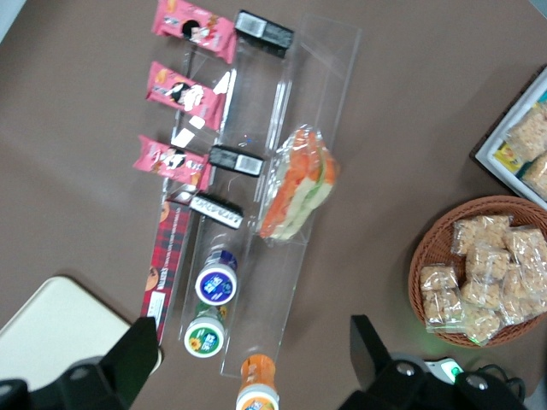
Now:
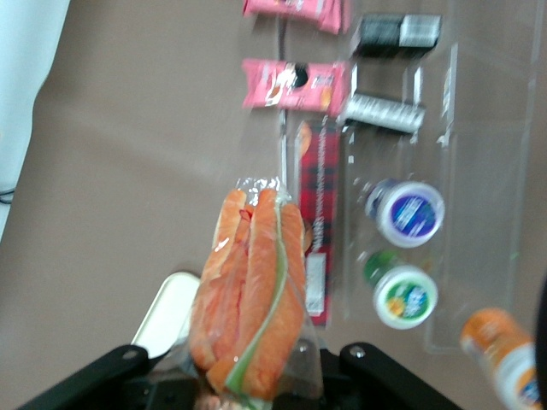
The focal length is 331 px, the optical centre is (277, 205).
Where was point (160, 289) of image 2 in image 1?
[40, 286]
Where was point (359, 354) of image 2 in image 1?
on the gripper
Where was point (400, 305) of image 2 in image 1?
[198, 343]
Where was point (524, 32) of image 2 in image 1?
[353, 161]
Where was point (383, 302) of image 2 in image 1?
[188, 338]
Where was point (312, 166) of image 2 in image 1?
[166, 231]
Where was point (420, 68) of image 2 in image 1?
hidden
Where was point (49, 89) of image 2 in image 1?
out of view
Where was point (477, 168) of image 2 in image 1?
[305, 247]
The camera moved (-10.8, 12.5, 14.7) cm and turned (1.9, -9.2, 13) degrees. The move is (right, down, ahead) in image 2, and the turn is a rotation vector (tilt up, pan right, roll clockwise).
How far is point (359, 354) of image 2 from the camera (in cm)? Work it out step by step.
Same point in image 1: it moves with the camera, so can't triangulate
Estimated depth ≈ 10.4 cm
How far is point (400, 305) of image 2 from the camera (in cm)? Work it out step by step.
Same point in image 1: (198, 343)
Lens distortion: small
Corrected for the turn = (198, 343) rotated by (-1.9, 9.2, -13) degrees = (285, 362)
Shift in x = 285 − 400 = -115 px
Pixels from centre = 285 − 277 = 8 px
Depth = (focal length × move right − pixels from centre × move ahead) / shift = (331 × (-10.8) − 8 × 14.7) / (-115) = (-3574.8 − 117.6) / (-115) = -3692.4 / (-115) = 32.1 cm
